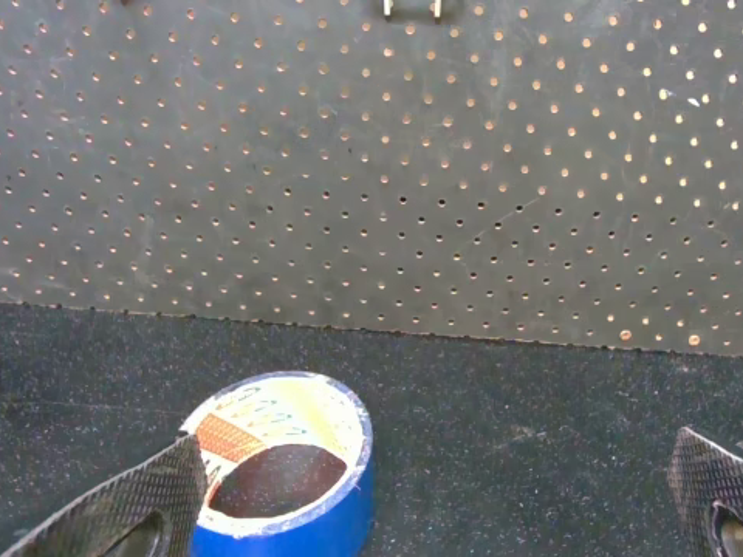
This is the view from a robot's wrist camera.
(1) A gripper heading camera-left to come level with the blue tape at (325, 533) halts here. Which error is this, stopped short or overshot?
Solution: Stopped short.
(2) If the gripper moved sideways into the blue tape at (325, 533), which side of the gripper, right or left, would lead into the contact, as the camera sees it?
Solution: Left.
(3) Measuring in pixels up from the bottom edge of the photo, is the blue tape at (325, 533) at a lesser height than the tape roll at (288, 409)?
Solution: Yes.
